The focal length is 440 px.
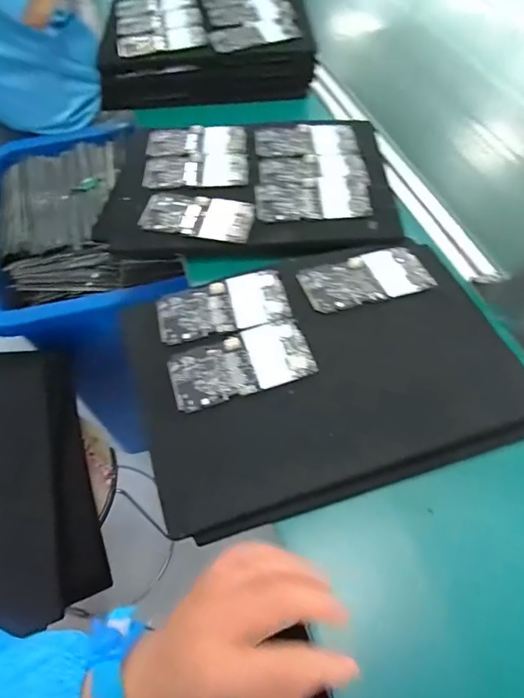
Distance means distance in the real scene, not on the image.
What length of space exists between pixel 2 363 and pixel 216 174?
0.437m

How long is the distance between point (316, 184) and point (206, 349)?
0.278 meters

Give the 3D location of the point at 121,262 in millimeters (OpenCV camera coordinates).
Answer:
(-217, -133, 677)

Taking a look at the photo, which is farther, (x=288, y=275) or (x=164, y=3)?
(x=164, y=3)

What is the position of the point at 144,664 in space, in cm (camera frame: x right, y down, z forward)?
(-7.0, 18.8, 25.3)

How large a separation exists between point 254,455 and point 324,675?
172 mm

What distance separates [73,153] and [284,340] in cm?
62.5

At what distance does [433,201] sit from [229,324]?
341 mm

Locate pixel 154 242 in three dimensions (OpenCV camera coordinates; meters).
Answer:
(-0.127, -0.124, 0.519)

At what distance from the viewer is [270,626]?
23.2 centimetres

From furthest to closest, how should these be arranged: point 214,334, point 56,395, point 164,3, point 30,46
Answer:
point 30,46, point 164,3, point 56,395, point 214,334

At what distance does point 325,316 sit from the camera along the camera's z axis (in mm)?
450

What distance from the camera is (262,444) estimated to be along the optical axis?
0.383 meters

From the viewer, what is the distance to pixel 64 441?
1.911 feet

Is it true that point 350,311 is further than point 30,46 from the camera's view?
No

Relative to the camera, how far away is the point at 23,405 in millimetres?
550

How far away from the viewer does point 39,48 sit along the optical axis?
1.029m

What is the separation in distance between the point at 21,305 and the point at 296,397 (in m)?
0.494

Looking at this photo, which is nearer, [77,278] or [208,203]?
[208,203]

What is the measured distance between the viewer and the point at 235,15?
75.0 cm

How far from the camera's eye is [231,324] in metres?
0.450

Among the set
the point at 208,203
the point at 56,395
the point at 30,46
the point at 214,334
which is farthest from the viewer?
the point at 30,46

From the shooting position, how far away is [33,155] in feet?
2.624
